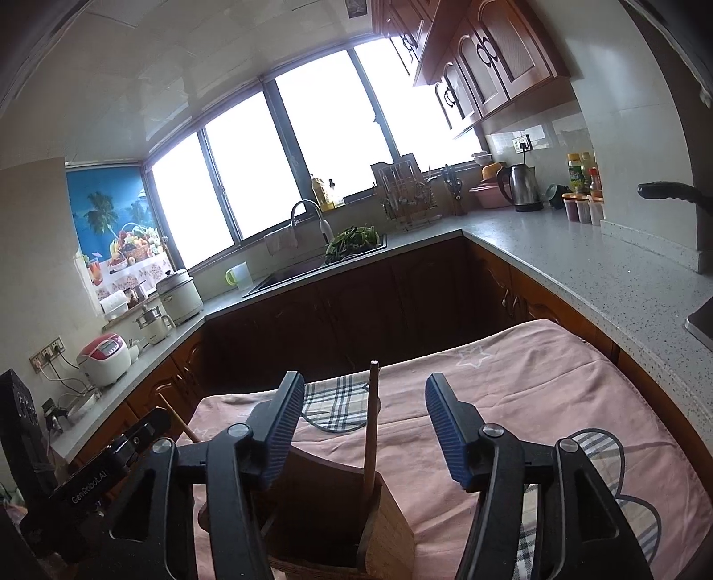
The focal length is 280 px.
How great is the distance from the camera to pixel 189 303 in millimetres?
1470

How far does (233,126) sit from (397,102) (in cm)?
125.5

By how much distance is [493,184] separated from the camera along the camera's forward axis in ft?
4.099

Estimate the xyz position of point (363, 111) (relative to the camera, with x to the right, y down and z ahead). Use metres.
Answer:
(0.008, -1.360, 1.570)

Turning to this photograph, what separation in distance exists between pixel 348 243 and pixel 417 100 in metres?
1.209

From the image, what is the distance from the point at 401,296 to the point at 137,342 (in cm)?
149.9

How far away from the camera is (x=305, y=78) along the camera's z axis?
147.7cm

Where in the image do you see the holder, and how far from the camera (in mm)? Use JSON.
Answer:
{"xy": [383, 526], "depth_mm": 133}

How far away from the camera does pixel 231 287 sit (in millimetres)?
1929

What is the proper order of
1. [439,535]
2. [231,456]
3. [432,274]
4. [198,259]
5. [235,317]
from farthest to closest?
1. [198,259]
2. [235,317]
3. [432,274]
4. [439,535]
5. [231,456]

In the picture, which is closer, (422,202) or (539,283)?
(539,283)

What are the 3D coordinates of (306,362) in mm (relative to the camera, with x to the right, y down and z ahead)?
(-300, 304, 1434)

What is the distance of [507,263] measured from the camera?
2.352 ft

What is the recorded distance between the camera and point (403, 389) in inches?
16.79

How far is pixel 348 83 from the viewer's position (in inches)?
58.54

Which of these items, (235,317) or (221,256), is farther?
(221,256)

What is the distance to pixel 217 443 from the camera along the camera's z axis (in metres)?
0.067

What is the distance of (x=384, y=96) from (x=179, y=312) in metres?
1.978
